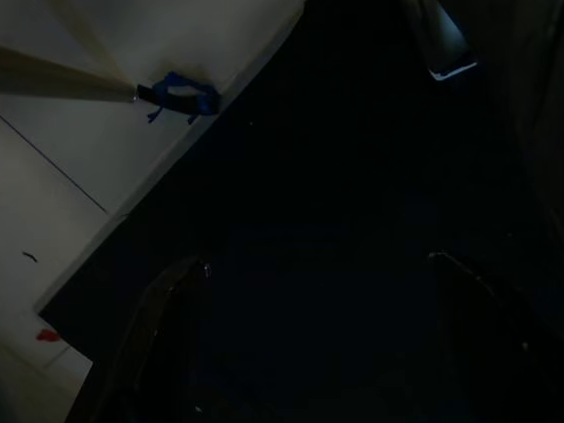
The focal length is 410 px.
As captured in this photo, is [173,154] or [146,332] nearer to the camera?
[146,332]

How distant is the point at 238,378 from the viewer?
1.418 ft

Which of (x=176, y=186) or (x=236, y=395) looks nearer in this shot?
(x=176, y=186)

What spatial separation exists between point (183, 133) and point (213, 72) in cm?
5.3

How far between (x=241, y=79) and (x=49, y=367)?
39.0cm

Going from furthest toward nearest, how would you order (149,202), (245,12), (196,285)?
(149,202) > (245,12) > (196,285)

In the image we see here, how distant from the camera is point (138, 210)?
0.36 m

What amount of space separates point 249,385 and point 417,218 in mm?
250

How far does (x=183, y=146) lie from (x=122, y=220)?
0.314 ft

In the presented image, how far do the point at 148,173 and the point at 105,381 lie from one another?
0.978 ft

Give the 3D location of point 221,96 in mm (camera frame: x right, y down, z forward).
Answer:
(-47, -89, 318)

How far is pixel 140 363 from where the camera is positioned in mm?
68

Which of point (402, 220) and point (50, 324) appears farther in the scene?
point (50, 324)

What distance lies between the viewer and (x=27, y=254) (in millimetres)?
396

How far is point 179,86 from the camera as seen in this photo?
1.041ft

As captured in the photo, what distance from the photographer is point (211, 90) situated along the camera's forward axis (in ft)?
1.04

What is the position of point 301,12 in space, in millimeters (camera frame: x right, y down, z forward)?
(14, -142, 289)

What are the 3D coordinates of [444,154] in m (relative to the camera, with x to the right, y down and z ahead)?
(0.125, -0.044, 0.313)

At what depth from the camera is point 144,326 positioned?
0.244 ft

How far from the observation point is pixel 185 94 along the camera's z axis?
31.7cm

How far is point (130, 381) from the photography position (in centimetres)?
6.5

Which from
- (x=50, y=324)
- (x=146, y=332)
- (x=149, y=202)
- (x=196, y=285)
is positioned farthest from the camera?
(x=50, y=324)

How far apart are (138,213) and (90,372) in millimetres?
314
